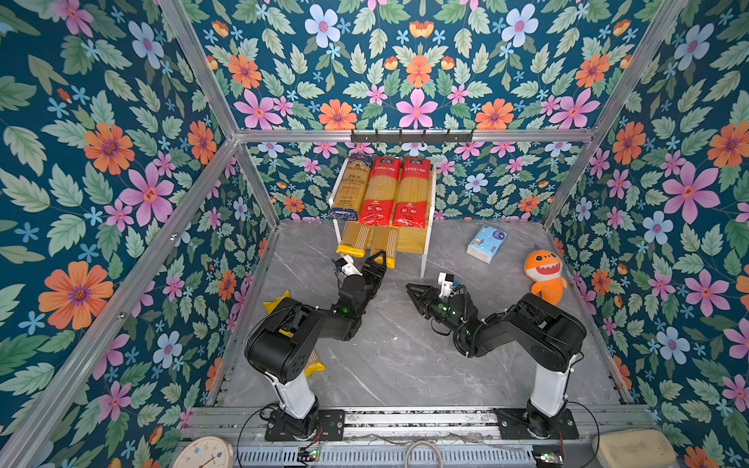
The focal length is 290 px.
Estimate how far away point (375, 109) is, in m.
0.90
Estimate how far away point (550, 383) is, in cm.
57.8
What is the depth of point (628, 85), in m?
0.81
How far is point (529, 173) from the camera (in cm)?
108.6
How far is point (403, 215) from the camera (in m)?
0.75
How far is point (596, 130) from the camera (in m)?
0.92
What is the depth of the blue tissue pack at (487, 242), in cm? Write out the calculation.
Actual size ≈ 10.3 cm
Opposite edges: (475, 235), (499, 250)
Size in the image = √((499 - 475)² + (250 - 235)²) = 28 px
Depth = focal length · actual size / size in the image = 290 · 10.3 / 28 = 106.7 cm
